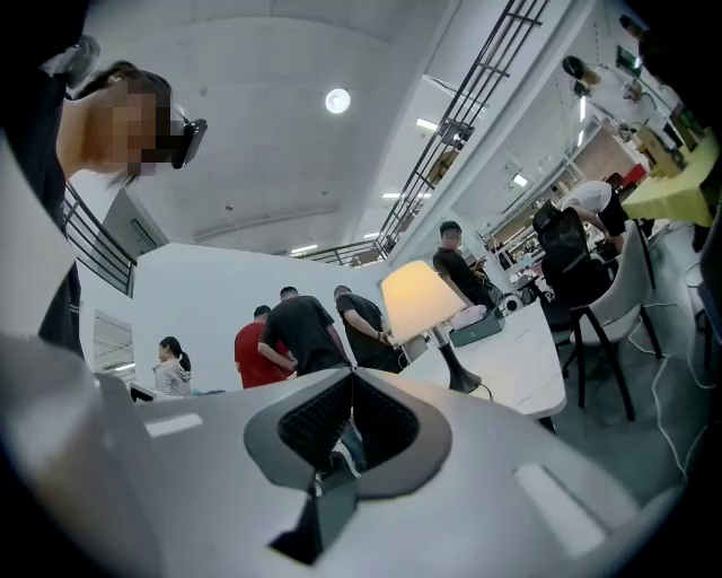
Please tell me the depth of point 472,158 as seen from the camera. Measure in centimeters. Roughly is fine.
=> Roughly 216 centimeters.
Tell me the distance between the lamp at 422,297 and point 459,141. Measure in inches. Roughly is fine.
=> Roughly 150 inches.
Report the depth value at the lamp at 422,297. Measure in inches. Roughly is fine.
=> Roughly 15 inches.
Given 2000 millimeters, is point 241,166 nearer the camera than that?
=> No.
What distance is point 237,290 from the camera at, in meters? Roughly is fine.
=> Roughly 2.09 meters.
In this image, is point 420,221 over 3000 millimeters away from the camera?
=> Yes.
